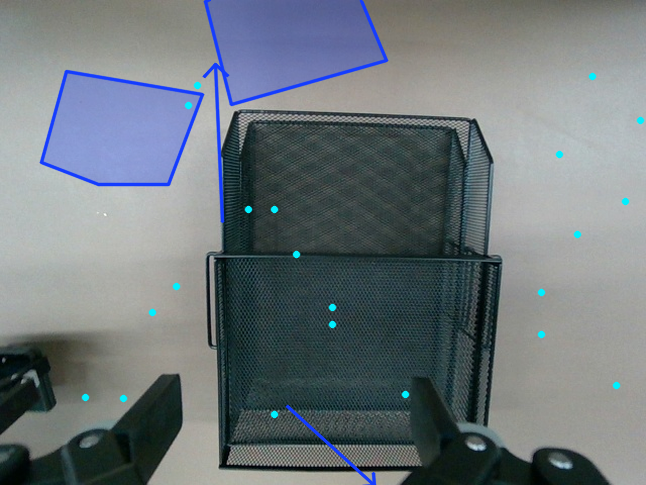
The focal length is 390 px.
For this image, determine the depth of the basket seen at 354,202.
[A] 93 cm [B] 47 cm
B
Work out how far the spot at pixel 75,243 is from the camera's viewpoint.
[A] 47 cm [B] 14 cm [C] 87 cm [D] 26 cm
A
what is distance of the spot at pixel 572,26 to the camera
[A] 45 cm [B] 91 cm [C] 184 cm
A
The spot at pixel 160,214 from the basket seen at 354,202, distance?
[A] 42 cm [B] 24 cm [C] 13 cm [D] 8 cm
B
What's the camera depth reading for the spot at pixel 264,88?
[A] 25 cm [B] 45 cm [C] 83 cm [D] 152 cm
B
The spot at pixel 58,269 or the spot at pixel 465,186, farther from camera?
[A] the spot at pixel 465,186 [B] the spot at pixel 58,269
B
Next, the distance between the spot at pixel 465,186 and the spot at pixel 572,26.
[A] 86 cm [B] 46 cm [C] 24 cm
C
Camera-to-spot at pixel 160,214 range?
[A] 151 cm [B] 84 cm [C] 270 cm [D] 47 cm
D
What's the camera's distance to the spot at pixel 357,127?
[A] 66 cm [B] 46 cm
B
